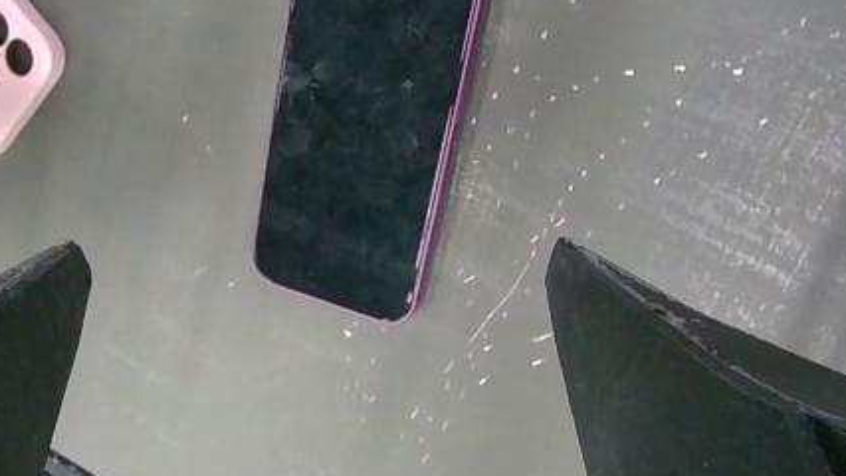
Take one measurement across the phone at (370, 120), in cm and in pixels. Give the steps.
Actual size ~ 7.1 cm
Opposite edges: (275, 103), (455, 135)
Apparent size = sqrt((455 - 275)**2 + (135 - 103)**2) = 183 px
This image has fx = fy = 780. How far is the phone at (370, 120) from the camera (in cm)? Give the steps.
Depth = focal length * actual size / apparent size = 780 * 7.1 / 183 = 30.3 cm
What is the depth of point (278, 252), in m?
0.31
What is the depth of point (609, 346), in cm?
11.9
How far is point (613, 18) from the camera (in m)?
0.26
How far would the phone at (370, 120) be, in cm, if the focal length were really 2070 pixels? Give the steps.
Depth = focal length * actual size / apparent size = 2070 * 7.1 / 183 = 80.3 cm
